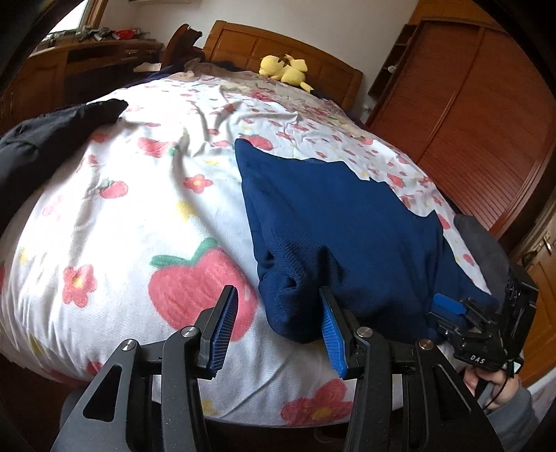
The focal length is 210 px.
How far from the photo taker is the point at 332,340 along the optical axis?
81mm

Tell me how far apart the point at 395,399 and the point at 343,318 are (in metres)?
0.14

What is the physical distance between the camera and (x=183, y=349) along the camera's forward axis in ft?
0.21

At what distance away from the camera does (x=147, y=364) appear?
0.197 feet

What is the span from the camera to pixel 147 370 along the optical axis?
60 mm

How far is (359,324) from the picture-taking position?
81mm

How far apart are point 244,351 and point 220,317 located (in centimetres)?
6.2

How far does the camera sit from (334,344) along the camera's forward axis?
0.252 ft

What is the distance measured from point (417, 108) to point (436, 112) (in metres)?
0.19

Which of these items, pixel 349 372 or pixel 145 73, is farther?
pixel 145 73

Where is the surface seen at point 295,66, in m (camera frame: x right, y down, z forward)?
(0.163, -1.370, 1.359)

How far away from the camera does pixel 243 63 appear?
142.8cm

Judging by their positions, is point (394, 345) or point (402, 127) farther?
point (402, 127)

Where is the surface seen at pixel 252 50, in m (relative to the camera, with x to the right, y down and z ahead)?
(-0.192, -1.589, 1.355)

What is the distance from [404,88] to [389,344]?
1828 mm

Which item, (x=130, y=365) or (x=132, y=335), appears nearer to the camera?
(x=130, y=365)

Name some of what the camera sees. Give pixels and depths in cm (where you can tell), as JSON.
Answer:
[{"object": "yellow plush toy", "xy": [285, 70], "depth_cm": 138.5}, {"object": "black garment", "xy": [52, 139]}, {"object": "slatted wardrobe", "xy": [469, 122]}, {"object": "flowered bed sheet", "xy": [139, 216]}, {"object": "large navy garment", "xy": [341, 223]}]

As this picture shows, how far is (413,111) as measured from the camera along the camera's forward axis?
1065mm
